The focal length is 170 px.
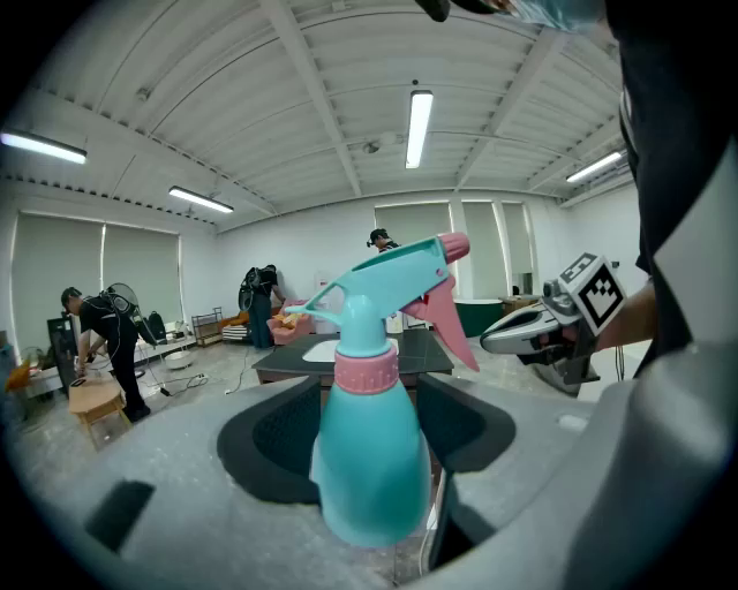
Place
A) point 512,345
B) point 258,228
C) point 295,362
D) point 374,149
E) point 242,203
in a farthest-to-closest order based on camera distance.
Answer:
point 258,228
point 242,203
point 374,149
point 295,362
point 512,345

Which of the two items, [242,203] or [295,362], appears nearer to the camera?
[295,362]

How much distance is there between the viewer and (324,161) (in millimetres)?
2241

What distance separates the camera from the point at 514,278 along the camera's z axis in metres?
3.187

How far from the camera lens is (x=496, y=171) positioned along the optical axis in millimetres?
2458

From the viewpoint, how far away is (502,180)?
2.721m

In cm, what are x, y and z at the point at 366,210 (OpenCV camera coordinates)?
(-7.4, -165.1, 331.2)

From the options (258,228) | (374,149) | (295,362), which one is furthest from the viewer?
(258,228)

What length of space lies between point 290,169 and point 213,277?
3276 mm

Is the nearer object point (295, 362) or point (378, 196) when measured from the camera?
point (295, 362)

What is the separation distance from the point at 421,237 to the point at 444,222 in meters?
0.596

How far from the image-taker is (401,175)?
281.4 cm

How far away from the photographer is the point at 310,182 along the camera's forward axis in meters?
2.730

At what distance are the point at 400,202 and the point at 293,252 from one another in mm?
2455

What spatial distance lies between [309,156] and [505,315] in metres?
4.074

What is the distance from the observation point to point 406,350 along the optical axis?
72.6 centimetres

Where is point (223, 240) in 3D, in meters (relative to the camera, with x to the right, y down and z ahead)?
(-3.774, -1.337, 3.606)

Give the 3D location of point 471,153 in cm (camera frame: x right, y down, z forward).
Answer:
(158.1, -216.6, 206.3)

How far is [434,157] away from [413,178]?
658 mm

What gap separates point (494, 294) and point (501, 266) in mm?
608

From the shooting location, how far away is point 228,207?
90.83 inches

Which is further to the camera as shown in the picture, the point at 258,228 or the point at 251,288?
the point at 258,228

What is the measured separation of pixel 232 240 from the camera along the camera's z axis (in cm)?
358.4
